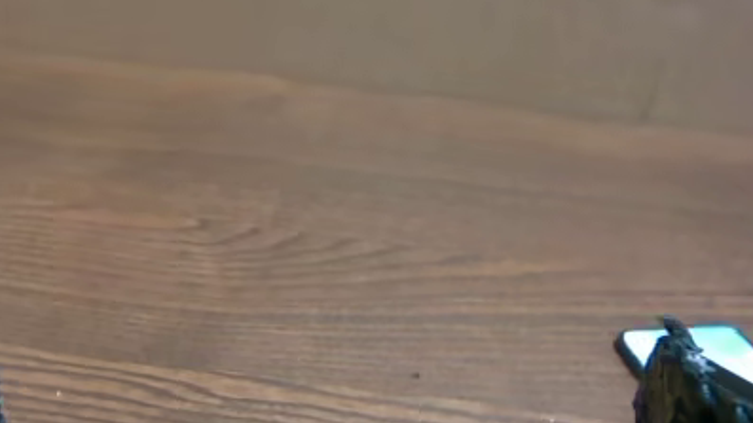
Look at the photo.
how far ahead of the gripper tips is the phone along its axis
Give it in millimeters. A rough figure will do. 184 mm
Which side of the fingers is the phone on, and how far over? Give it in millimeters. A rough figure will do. Right 234 mm
